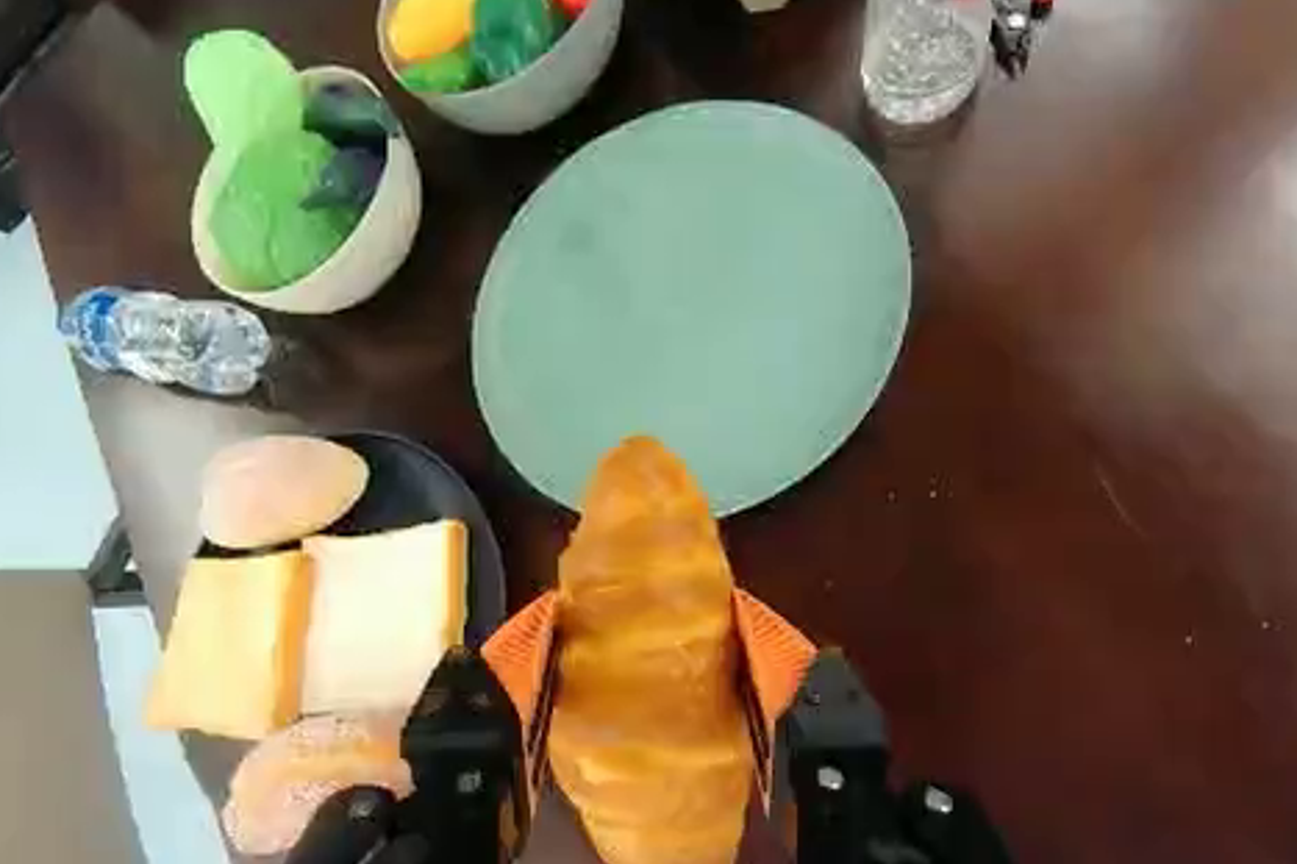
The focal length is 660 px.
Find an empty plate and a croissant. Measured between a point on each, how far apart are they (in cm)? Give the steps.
Empty plate: pixel (695, 298), depth ~ 38.3 cm
Croissant: pixel (654, 757), depth ~ 17.1 cm
Offset in the image plane ~ 18.9 cm
Depth offset = 38.3 - 17.1 = 21.2 cm
Distance = sqrt(offset in the image plane**2 + depth offset**2) = sqrt(18.9**2 + 21.2**2) = 28.4 cm
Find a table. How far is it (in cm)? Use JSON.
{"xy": [1120, 607], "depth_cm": 29.1}
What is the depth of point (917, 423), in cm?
33.5
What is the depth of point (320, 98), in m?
0.424
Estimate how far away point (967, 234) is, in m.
0.345
